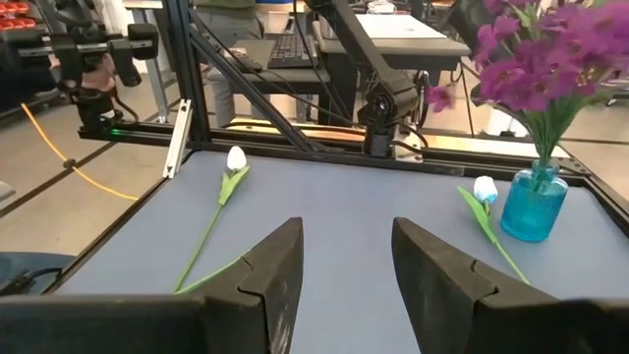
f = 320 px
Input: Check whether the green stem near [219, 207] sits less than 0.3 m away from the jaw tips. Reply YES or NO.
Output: NO
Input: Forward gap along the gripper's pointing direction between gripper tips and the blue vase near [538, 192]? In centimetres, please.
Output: roughly 29.8 cm
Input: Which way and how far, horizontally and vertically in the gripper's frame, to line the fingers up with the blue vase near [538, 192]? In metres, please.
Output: 0.285 m right, then 0.112 m down
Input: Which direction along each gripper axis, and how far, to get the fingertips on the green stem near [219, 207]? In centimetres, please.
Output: 16.7 cm left, then 16.0 cm down, then 34.8 cm forward
